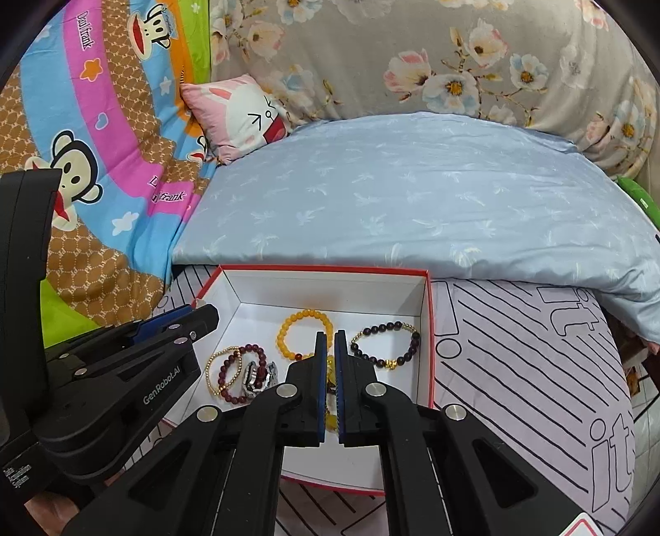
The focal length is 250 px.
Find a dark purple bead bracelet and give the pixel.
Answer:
(388,328)

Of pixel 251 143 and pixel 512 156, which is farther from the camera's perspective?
pixel 251 143

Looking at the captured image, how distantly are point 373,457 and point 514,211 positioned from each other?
390mm

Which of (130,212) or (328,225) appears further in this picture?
(130,212)

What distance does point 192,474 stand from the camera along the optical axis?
0.135 feet

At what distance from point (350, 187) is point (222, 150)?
53.4 cm

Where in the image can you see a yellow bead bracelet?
(287, 325)

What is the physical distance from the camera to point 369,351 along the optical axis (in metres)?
0.237

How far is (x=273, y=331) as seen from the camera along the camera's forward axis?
0.902 feet

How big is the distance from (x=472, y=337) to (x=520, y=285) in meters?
0.112

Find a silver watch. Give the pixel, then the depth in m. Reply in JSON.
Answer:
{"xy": [258, 377], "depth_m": 0.221}

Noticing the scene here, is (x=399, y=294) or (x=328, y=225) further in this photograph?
(x=328, y=225)

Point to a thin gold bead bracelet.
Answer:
(213, 367)

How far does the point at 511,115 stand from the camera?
645 mm

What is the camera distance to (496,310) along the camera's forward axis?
23.9cm

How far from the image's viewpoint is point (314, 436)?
6.5 centimetres

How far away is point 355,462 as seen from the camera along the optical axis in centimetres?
16.2

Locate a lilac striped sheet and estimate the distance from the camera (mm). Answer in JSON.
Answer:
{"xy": [516, 351], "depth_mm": 199}

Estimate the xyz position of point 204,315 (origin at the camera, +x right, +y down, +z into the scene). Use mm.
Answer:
(-83, 24, 151)

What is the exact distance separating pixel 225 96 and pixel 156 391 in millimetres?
898

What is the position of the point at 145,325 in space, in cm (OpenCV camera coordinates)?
(-11.7, 3.0, 12.9)

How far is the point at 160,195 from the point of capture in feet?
1.535

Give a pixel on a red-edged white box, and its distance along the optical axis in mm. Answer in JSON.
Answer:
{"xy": [429, 330], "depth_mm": 175}
